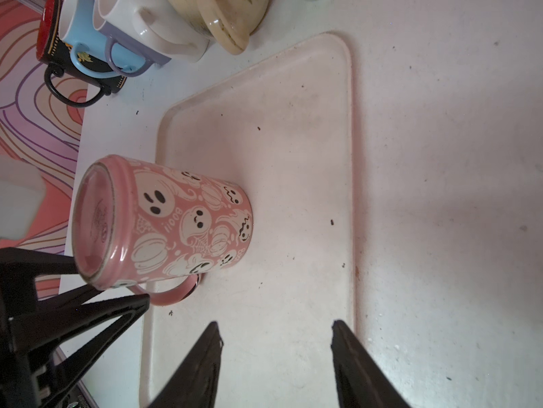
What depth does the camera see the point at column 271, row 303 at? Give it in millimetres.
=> I'd estimate 203 mm.
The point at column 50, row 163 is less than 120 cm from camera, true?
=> Yes
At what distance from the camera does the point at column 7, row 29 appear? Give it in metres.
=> Roughly 0.504 m.
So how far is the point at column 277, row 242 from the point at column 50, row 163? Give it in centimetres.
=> Best guess: 68.6 cm.
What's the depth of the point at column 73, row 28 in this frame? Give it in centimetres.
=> Looks like 31.2 cm.
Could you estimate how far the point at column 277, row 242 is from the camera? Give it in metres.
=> The camera is 0.204 m from the point at column 277, row 242.
